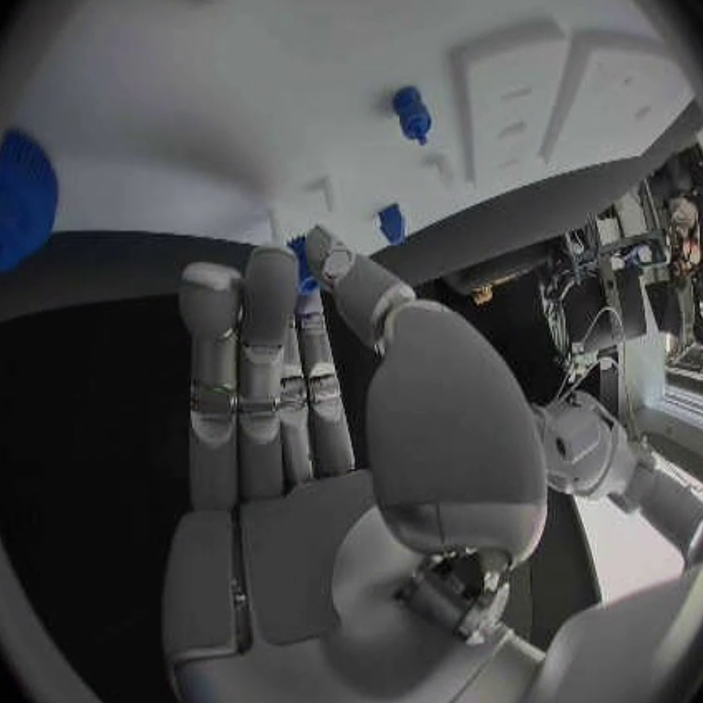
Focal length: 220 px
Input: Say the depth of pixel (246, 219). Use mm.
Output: approximately 127 mm
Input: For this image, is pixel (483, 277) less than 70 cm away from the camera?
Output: no
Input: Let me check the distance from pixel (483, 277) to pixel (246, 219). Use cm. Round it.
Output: approximately 143 cm
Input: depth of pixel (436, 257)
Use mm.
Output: approximately 396 mm
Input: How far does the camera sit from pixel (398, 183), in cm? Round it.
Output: approximately 14 cm
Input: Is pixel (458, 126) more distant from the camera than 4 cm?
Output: yes
